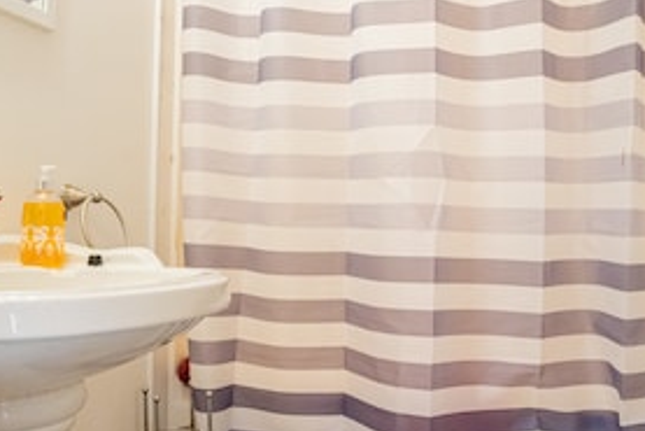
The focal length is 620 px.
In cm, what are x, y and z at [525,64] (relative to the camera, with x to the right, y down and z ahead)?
(46, -34, 143)

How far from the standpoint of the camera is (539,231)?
1416mm

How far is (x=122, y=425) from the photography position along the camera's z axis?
4.97ft

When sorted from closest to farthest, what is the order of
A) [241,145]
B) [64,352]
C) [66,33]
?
1. [64,352]
2. [66,33]
3. [241,145]

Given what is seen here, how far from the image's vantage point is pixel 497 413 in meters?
1.43

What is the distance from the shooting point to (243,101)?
1.60 meters

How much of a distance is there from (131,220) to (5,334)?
38.2 inches

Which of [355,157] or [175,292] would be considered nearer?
[175,292]

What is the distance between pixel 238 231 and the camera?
62.4 inches

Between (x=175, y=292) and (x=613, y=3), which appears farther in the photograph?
(x=613, y=3)

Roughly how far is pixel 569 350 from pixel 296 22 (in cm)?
102

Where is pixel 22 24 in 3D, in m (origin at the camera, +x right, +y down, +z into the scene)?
(-0.57, -0.36, 1.19)

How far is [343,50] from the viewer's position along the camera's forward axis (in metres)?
1.55

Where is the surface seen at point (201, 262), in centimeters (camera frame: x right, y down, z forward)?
(-31, 12, 157)

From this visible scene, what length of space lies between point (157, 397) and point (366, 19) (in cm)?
110

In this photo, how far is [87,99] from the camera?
4.58 ft

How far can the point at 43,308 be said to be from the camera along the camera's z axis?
0.62 m

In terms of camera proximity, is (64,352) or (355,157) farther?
(355,157)

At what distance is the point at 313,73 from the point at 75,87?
0.55 metres

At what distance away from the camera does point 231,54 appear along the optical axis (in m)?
1.61

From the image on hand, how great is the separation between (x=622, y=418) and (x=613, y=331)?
0.63 ft

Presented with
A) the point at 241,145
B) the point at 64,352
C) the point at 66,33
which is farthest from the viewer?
the point at 241,145

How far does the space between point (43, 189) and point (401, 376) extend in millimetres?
858
